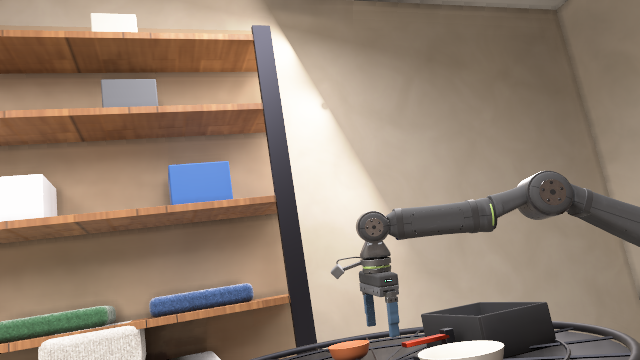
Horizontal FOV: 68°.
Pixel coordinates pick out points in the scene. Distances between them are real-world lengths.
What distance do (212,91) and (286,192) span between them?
0.869 m

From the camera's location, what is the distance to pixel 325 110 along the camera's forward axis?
10.170ft

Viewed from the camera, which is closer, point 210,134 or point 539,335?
point 539,335

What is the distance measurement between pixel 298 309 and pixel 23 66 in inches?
74.56

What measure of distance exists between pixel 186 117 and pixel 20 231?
90.9 centimetres

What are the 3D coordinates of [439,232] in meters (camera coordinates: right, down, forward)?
(0.269, 0.118, 1.061)

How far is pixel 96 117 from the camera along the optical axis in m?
2.250

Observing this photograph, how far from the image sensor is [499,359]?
3.443 ft

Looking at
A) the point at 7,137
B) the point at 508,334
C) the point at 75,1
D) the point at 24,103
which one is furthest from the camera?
the point at 75,1

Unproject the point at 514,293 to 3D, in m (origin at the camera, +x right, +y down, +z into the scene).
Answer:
(1.318, 0.769, 3.195)

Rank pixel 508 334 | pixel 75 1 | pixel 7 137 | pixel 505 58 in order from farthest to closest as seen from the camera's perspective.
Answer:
pixel 505 58 > pixel 75 1 > pixel 7 137 > pixel 508 334

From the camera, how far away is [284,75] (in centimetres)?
307.1

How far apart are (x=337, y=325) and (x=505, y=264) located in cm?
128.3

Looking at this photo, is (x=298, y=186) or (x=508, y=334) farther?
(x=298, y=186)

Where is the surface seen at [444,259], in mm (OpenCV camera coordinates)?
(818, 522, 3097)

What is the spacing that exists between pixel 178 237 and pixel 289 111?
1050mm

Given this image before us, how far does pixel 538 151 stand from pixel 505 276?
3.342 ft

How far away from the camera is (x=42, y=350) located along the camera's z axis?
1916 millimetres

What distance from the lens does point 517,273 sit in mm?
3242

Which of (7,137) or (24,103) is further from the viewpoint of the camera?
(24,103)

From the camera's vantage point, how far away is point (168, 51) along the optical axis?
253.9 cm

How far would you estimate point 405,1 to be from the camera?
3.508m

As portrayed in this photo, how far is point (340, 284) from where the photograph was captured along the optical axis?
2843mm
